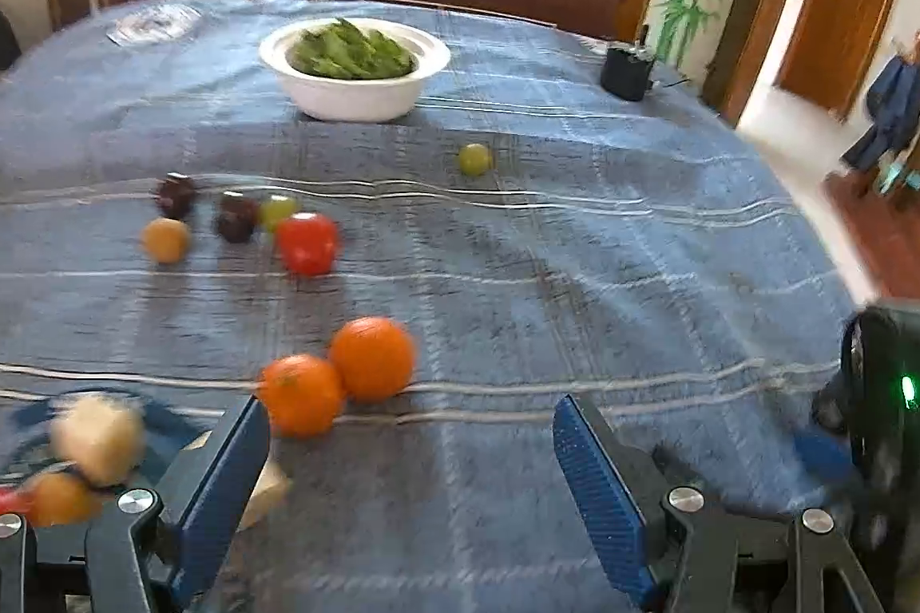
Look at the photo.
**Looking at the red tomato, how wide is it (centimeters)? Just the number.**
3.6

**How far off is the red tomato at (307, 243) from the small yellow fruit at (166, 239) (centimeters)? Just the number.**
8.7

